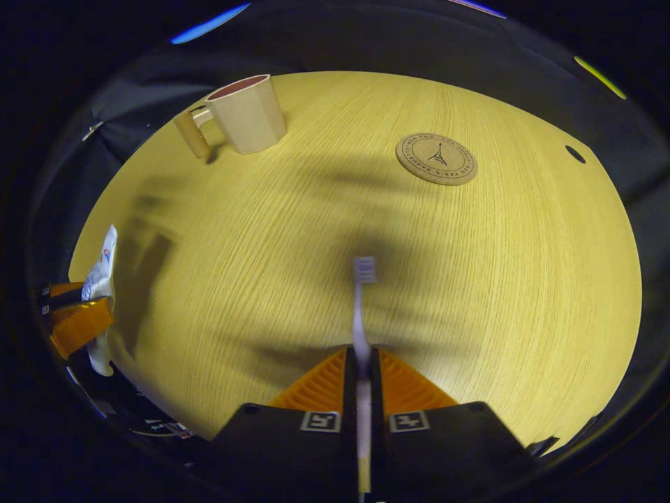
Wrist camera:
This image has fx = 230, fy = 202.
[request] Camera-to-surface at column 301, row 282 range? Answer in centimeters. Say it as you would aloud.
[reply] Seventeen centimetres.
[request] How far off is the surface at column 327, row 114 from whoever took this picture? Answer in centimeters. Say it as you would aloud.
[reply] Twenty-seven centimetres.
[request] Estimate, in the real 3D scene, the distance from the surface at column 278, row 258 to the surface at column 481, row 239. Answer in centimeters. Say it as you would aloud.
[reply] Seventeen centimetres.
